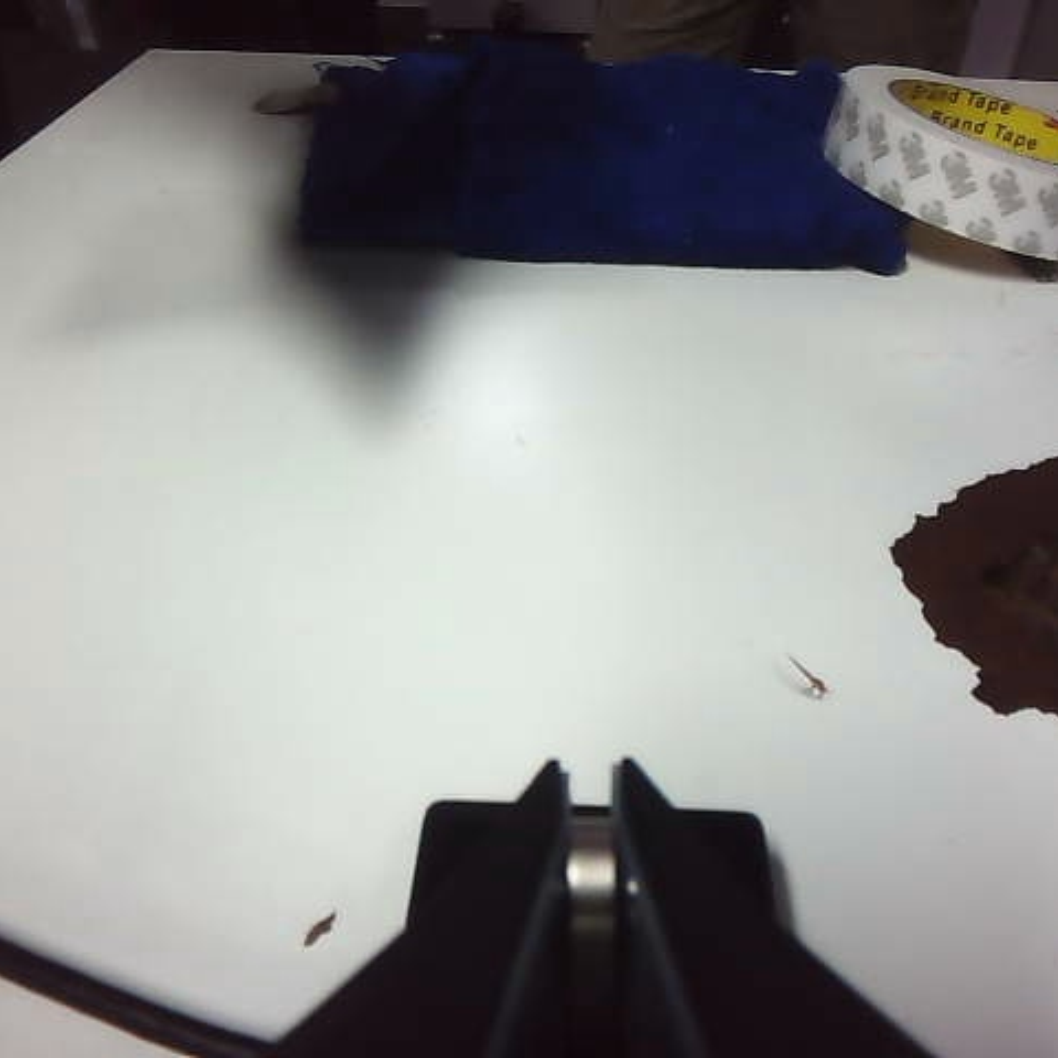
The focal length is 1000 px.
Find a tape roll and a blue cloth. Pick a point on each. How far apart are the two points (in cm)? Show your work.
Tape roll: at (1017, 177), depth ≈ 31.1 cm
Blue cloth: at (519, 153), depth ≈ 37.5 cm
Difference across the image ≈ 16.0 cm
Depth difference = 37.5 - 31.1 = 6.4 cm
Total distance = sqrt(difference across the image^2 + depth difference^2) = sqrt(16.0^2 + 6.4^2) = 17.2 cm
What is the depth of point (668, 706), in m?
0.184
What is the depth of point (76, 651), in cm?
19.2
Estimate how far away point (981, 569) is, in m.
0.216
